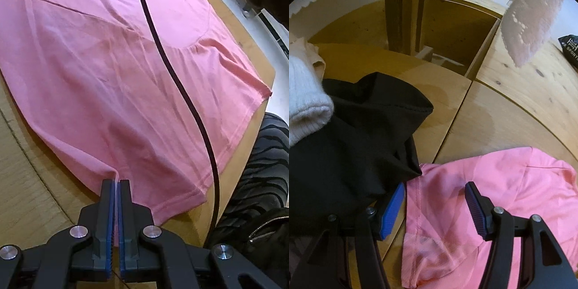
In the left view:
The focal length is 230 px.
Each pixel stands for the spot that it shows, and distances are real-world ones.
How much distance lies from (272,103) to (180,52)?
2223 mm

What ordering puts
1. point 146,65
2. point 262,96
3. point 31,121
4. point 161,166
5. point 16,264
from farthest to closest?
point 262,96, point 146,65, point 161,166, point 31,121, point 16,264

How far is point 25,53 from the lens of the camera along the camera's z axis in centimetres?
13.0

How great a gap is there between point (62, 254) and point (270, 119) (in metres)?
0.40

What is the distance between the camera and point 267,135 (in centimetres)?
35.4

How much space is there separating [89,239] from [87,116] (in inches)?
3.55

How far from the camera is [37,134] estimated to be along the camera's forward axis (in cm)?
12.0

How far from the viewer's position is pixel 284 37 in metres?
3.09

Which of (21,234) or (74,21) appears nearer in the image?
(21,234)

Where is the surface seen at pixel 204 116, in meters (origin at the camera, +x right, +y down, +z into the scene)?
(0.061, -0.027, 0.223)

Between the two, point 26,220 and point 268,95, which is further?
point 268,95

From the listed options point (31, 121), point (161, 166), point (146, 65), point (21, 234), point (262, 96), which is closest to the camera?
point (21, 234)

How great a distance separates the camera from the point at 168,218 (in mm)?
163

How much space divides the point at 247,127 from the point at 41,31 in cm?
26.2

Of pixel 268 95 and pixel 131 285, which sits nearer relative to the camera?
pixel 131 285

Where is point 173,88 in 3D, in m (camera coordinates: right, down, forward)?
(0.028, -0.052, 0.209)

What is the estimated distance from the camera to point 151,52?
0.678ft

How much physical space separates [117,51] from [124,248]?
0.526 ft

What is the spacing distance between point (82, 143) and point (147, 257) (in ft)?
0.29

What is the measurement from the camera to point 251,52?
0.46 meters

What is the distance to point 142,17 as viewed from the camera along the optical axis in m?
0.22

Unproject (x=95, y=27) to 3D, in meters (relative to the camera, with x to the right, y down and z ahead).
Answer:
(-0.041, -0.102, 0.176)

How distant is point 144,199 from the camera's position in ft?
0.51
